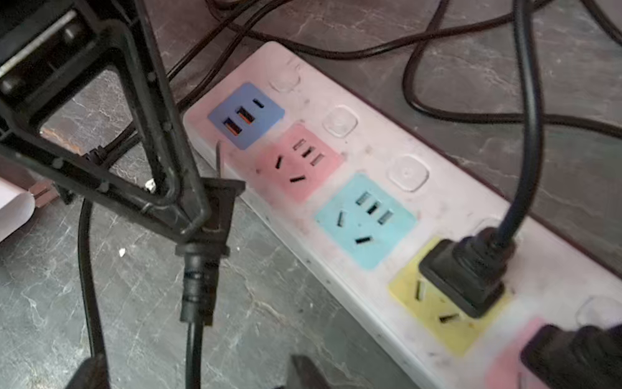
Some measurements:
<question>Is it the spot at pixel <531, 361> or the spot at pixel <596, 159> that's closer to the camera?</question>
<answer>spot at pixel <531, 361></answer>
<question>Depth estimate for the spot at pixel <500, 244>, please. (Unit: metres) Number only.</question>
<answer>0.165</answer>
<question>Is it the spot at pixel <48, 38> or the spot at pixel <508, 215> that's farther from the camera?</question>
<answer>spot at pixel <508, 215></answer>
<question>How far is the spot at pixel <508, 215> away from the spot at pixel <531, 361>, in metres? Number only.</question>
<answer>0.057</answer>
